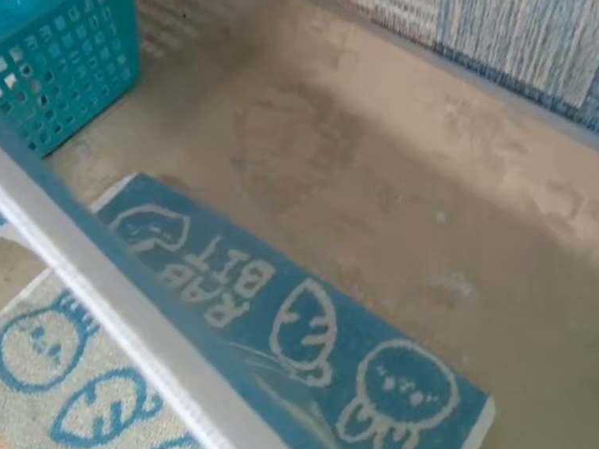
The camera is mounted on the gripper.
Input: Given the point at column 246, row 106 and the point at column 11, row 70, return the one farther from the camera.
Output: point at column 246, row 106
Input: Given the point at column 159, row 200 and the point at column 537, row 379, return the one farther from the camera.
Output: point at column 159, row 200
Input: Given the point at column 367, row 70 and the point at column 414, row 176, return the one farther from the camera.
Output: point at column 367, row 70
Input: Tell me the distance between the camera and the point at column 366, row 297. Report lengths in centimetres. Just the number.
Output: 31
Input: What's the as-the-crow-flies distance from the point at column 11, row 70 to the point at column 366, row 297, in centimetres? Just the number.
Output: 25
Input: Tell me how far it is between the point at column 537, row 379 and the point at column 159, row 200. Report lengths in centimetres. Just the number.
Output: 24
